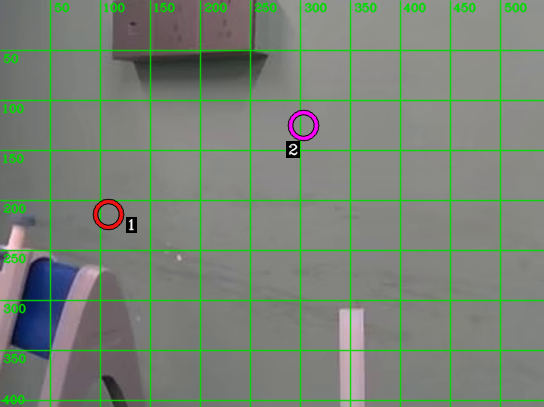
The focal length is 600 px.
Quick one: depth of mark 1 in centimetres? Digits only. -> 98.3
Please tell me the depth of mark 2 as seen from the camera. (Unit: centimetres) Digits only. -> 76.5
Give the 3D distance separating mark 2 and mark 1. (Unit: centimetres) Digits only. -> 39.0
